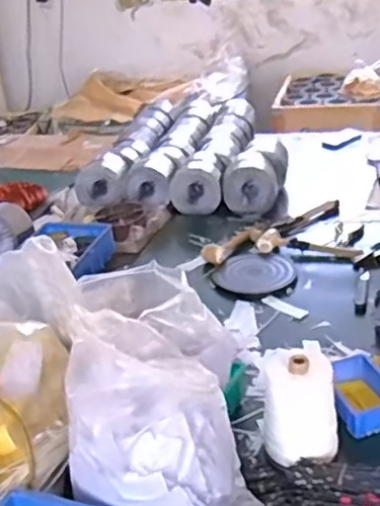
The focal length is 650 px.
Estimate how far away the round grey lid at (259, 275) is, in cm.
154.3
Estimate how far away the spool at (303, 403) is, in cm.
99.6
